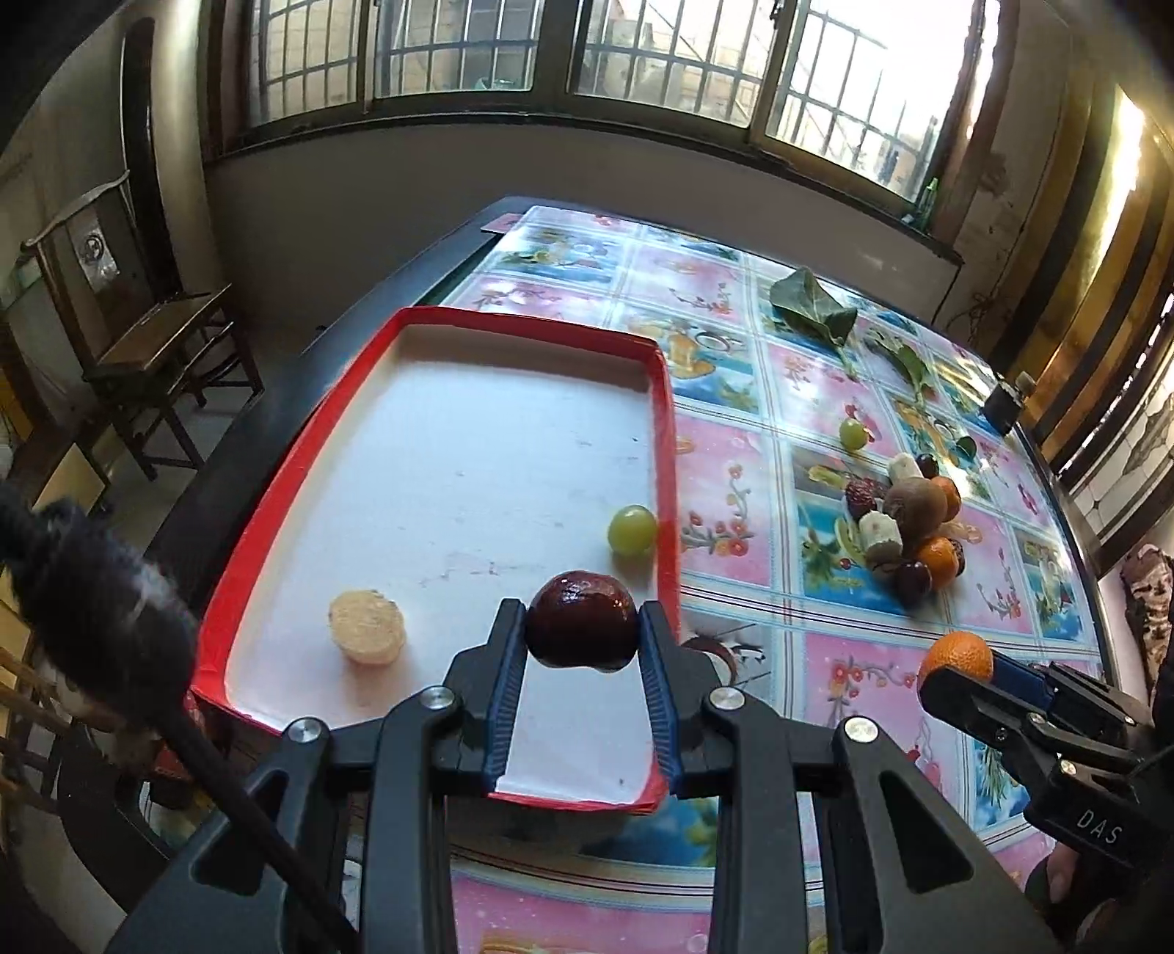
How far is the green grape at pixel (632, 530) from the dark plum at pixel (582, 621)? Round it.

11 centimetres.

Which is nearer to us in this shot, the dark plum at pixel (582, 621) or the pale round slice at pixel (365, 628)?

The dark plum.

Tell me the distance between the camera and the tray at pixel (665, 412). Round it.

27 centimetres.

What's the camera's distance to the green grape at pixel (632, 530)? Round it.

22 centimetres.

